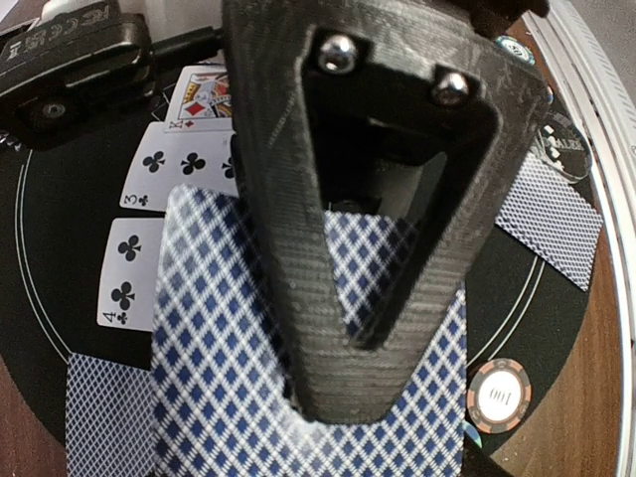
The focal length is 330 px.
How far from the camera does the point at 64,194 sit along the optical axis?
17.1 cm

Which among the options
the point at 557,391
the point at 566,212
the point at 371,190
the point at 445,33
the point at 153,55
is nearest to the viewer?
the point at 445,33

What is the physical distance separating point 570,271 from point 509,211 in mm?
59

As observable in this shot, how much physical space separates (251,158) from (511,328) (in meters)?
0.172

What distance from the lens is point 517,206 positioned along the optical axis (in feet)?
0.603

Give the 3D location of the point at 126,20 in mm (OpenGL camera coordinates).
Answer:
(-52, 59, -62)

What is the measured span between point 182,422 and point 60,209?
199 mm

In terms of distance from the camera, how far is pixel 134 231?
166 mm

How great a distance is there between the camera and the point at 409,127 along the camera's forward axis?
0.064 metres

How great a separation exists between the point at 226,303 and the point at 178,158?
0.159 m

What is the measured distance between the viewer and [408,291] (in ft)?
0.182

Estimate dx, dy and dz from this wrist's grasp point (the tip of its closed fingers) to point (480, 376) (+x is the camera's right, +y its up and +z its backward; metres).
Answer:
(0.075, -0.010, -0.053)

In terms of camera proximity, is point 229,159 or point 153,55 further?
point 229,159

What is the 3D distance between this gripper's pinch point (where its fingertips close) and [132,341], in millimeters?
116

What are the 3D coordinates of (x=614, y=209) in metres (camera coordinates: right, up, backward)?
(0.229, 0.031, -0.197)

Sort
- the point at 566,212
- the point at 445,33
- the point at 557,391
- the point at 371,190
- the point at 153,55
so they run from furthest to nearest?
the point at 566,212 > the point at 557,391 > the point at 371,190 > the point at 153,55 > the point at 445,33

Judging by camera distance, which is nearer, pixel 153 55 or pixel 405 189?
pixel 153 55

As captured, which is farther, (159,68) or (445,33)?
(159,68)

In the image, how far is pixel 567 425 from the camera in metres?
0.149

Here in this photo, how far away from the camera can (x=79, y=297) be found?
0.153 meters

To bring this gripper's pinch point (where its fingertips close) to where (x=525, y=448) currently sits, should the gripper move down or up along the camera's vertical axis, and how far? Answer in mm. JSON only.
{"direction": "down", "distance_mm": 62}

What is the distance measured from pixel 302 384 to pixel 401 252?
3.0 centimetres

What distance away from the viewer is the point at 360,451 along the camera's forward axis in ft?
0.176

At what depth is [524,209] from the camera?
184 millimetres

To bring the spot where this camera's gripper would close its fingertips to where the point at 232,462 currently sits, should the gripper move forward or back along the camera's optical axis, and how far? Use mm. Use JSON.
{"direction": "back", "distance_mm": 45}

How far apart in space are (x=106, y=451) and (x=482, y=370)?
0.661 ft

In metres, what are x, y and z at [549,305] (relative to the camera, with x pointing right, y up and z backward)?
(0.133, -0.034, -0.168)
